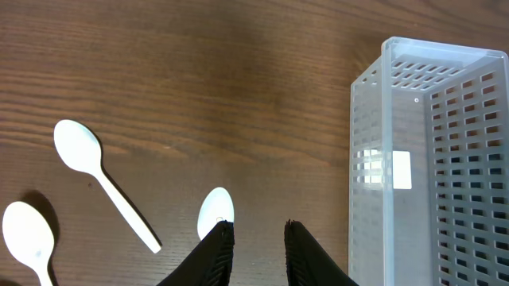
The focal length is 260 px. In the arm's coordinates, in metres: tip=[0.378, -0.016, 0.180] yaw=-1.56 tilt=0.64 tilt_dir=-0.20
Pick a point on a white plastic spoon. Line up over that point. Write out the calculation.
White plastic spoon: at (29, 238)
Spot straight below the gripper: (228, 203)
Error right in the image ≈ -0.187 m
Error up in the image ≈ -0.032 m
Image right, in the arm's axes = (cos(yaw), sin(yaw)) = (cos(-1.56), sin(-1.56)) = (0.011, -1.000)
Image up, in the arm's axes = (-sin(yaw), cos(yaw)) = (1.000, 0.011)
Move = error right × image right + error up × image up = -0.187 × (0.011, -1.000) + (-0.032) × (1.000, 0.011) = (-0.034, 0.187) m
New position = tip + move = (0.378, -0.016) + (-0.034, 0.187) = (0.344, 0.171) m
Length of the move = √((-0.034)² + 0.187²) = 0.190 m
Already lined up (within 0.02 m)? 0.190 ≥ 0.02, so no
